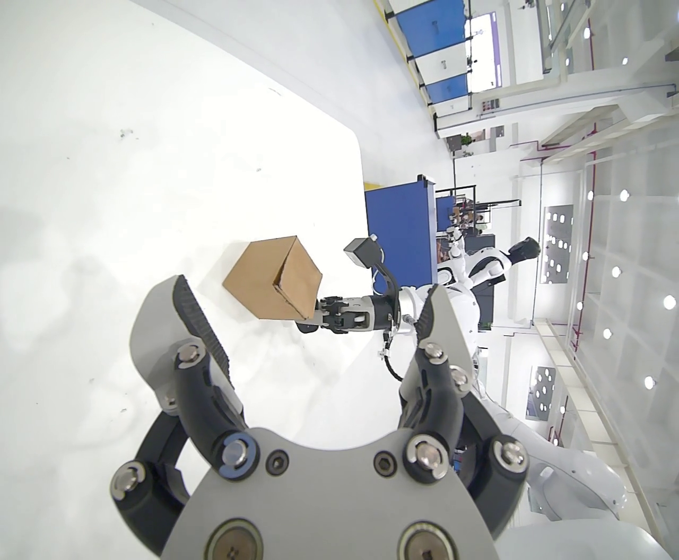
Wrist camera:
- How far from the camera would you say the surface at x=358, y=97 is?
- 8.0 ft
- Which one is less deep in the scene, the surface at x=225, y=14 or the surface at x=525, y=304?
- the surface at x=225, y=14
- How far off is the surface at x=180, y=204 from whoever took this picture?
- 0.9 ft
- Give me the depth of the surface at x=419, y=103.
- 15.8 ft
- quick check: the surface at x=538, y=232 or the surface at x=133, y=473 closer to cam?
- the surface at x=133, y=473
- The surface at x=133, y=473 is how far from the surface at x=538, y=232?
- 27.3 ft
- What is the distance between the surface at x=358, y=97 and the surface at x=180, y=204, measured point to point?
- 9.3 ft
